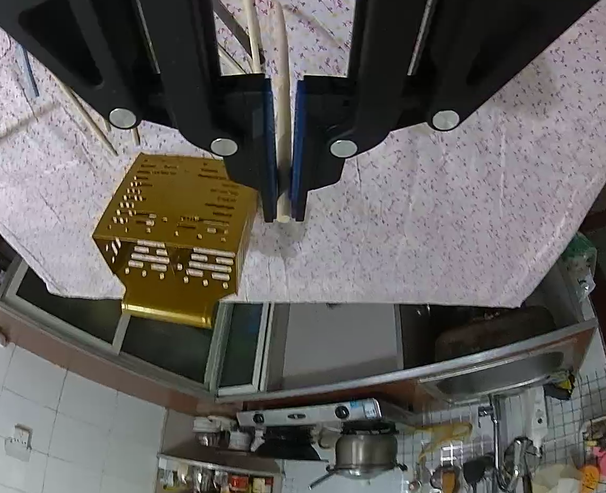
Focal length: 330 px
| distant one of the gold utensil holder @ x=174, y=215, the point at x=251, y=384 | The point at x=251, y=384. |
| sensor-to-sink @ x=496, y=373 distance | 90.9 cm. |
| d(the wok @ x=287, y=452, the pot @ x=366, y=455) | 38.8 cm. |
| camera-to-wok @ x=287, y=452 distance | 118.3 cm. |
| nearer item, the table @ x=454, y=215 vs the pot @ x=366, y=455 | The table. |
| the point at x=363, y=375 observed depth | 103.7 cm. |
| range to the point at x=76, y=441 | 115.6 cm. |
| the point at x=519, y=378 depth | 89.9 cm. |
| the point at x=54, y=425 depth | 110.1 cm. |
